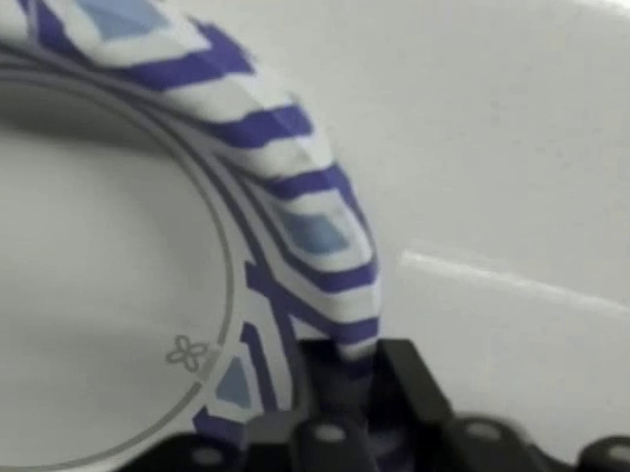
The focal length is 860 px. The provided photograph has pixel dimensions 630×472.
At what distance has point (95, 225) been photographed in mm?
184

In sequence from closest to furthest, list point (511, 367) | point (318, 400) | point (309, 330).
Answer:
point (318, 400)
point (309, 330)
point (511, 367)

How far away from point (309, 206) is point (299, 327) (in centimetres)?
3.4

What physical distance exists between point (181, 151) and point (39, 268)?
42 millimetres

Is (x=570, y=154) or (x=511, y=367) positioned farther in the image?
(x=511, y=367)

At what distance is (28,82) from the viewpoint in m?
0.168

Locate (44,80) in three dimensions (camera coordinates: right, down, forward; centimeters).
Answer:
(-5.3, -3.1, 16.8)

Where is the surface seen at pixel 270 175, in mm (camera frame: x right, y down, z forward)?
(-8, -10, 145)

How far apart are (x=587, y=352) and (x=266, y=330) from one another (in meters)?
0.088

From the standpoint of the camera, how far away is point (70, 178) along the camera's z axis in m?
0.178

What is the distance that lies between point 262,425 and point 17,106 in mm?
83

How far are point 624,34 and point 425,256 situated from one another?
0.200 feet

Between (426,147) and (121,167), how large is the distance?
6.7cm

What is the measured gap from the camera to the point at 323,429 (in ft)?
0.416

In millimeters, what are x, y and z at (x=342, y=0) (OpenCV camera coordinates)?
(5, -47, 180)

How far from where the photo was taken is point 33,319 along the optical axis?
0.191m

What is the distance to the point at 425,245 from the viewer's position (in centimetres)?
20.7

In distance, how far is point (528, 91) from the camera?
0.639ft

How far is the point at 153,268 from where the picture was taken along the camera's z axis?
18.9 cm

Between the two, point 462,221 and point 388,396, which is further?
point 462,221

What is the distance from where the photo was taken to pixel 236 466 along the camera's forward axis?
117 millimetres

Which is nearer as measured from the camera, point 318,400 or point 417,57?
point 318,400

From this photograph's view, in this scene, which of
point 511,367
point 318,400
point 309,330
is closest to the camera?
point 318,400
